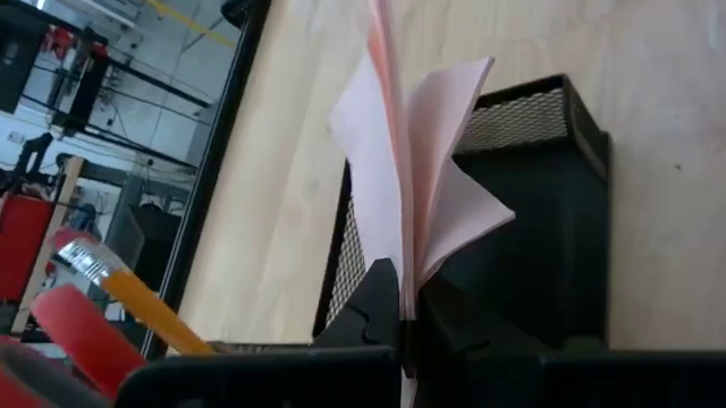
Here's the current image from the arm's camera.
Is it the case that the surface at [317, 223] lies farther from the camera than the surface at [212, 78]? Answer yes or no. no
Given the surface at [651, 138] and the surface at [18, 135], return the one farther from the camera. the surface at [18, 135]
Of the surface at [619, 22] and the surface at [619, 288], which sits deeper in the scene? the surface at [619, 22]
please estimate depth for the surface at [635, 160]
(in metres) Round it. 0.14 metres
what is distance between the surface at [651, 138] and the surface at [317, 223]
(in metres) Round it. 0.20 metres
Distance between the surface at [619, 288] and the surface at [635, 160] please
(in metres) Round it. 0.05 metres
